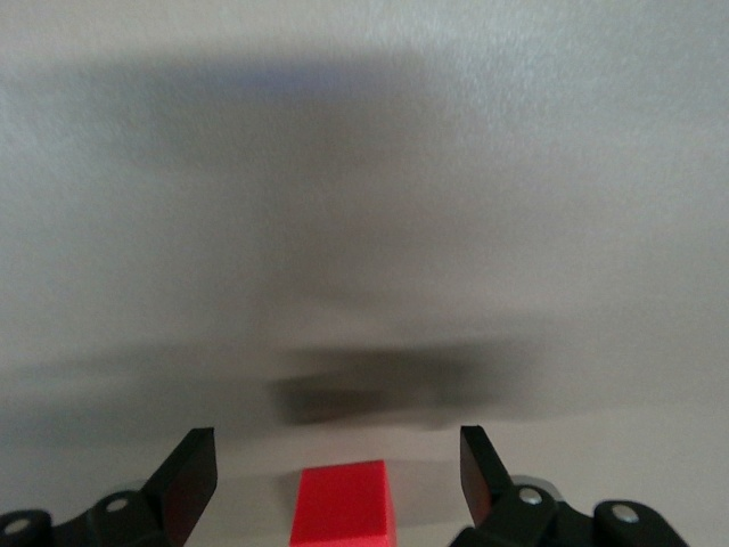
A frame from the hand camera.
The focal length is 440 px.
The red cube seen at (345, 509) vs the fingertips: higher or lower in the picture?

lower

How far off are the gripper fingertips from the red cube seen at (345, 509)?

approximately 2.8 centimeters

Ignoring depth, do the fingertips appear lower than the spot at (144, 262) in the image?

yes

